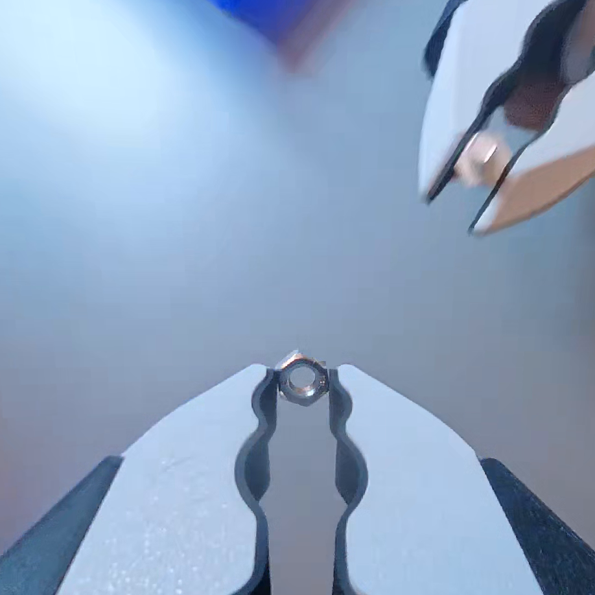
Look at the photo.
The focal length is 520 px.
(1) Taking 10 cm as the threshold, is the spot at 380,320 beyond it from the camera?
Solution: Yep.
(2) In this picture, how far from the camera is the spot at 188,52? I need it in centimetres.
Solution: Roughly 35.4 cm.
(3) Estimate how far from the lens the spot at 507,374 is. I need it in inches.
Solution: Roughly 12.3 in.
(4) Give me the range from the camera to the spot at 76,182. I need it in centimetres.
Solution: Roughly 35.1 cm.
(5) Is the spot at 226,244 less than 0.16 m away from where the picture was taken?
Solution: Nope.
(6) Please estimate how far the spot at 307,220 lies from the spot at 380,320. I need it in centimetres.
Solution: Roughly 7.6 cm.
